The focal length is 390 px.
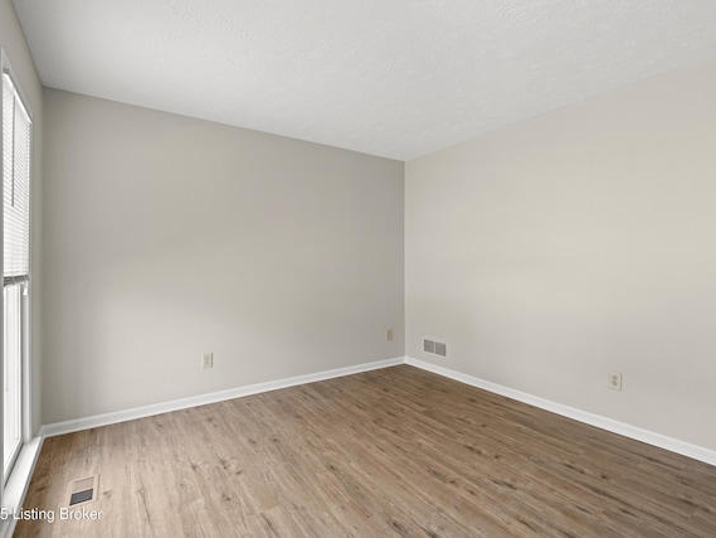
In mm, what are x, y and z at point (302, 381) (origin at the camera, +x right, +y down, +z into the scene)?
(-549, 1118, 3859)

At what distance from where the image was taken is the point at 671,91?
2.46m

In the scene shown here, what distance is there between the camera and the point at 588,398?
115 inches

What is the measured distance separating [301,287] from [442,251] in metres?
1.55

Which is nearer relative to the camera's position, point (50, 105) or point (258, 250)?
point (50, 105)

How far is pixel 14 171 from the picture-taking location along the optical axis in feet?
6.64

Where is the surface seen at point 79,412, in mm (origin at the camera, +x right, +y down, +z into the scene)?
(-2028, 1048, 2853)

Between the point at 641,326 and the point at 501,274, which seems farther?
the point at 501,274

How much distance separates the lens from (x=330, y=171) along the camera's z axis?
13.3 ft

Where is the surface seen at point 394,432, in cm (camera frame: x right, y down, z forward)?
(27, 118, 277)

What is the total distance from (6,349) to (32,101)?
147cm

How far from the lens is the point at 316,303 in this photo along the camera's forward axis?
13.0ft

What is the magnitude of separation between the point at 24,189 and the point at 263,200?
1741 millimetres

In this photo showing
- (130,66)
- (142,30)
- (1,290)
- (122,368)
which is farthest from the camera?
(122,368)

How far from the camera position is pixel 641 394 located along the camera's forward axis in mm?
2628

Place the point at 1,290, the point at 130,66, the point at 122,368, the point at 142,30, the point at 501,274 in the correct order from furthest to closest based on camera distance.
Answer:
the point at 501,274 > the point at 122,368 > the point at 130,66 > the point at 142,30 > the point at 1,290

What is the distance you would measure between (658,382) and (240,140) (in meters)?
3.76

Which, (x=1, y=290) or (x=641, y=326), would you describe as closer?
(x=1, y=290)

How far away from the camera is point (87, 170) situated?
288 centimetres

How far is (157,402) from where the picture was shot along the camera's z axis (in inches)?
124

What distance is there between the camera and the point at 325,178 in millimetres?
4034

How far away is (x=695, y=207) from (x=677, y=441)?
1.50 meters

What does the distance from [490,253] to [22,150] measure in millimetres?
3511
